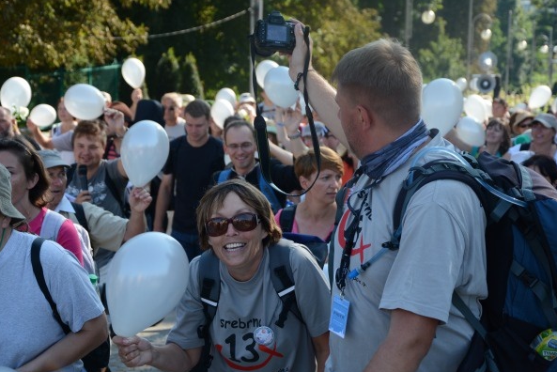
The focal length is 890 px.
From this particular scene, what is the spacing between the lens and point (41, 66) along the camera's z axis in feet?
78.3

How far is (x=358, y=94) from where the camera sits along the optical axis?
8.35 feet

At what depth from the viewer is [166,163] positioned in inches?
307

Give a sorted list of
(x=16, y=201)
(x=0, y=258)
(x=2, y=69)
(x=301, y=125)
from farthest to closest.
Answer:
(x=2, y=69)
(x=301, y=125)
(x=16, y=201)
(x=0, y=258)

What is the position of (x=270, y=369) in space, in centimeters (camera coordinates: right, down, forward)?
(-3, 74, 360)

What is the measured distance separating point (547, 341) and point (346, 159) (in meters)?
5.60

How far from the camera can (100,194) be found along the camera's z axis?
21.2ft

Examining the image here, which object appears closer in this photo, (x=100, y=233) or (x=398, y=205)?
(x=398, y=205)

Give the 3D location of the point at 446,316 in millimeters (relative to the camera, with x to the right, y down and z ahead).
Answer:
(438, 339, 2332)

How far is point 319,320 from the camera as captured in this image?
360cm

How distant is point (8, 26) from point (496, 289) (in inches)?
753

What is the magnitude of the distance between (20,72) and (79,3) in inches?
99.9

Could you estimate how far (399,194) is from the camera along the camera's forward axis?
97.7 inches

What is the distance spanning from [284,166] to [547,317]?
4.31 meters

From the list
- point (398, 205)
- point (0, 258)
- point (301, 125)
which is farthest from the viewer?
point (301, 125)

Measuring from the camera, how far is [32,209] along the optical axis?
13.6 ft

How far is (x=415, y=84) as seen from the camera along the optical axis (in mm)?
2546

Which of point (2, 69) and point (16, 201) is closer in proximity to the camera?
point (16, 201)

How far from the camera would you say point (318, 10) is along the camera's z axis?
4213cm

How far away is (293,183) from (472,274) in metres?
4.08

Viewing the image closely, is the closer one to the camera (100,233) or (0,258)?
(0,258)

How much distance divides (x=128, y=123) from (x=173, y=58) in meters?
17.7

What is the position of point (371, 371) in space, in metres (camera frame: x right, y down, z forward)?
(0.24, 0.48, 2.32)
